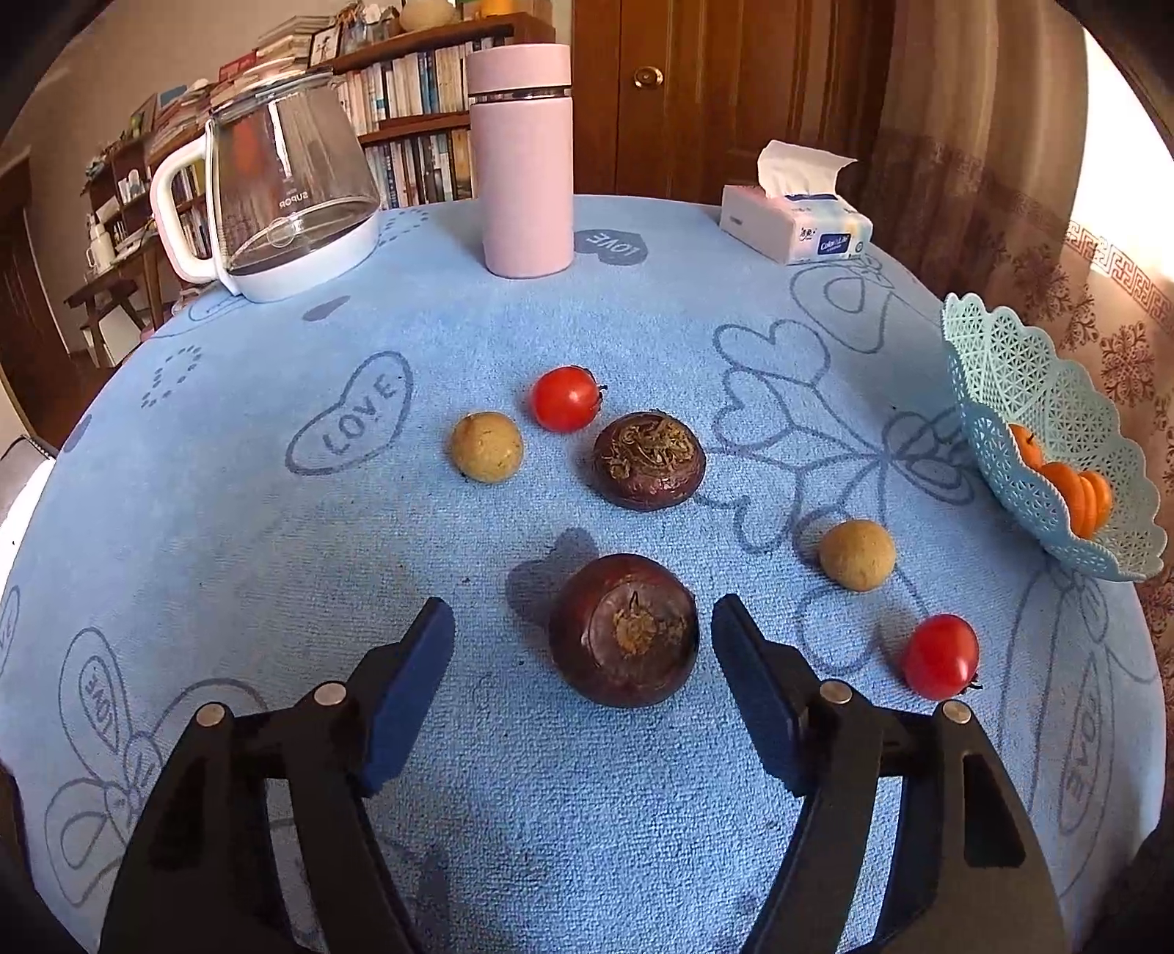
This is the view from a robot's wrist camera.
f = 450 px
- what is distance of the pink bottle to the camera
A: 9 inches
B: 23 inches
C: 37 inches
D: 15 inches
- A: 9 inches
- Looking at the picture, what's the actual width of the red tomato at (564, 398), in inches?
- 1 inch
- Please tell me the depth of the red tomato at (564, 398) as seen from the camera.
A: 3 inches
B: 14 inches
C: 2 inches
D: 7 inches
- D: 7 inches
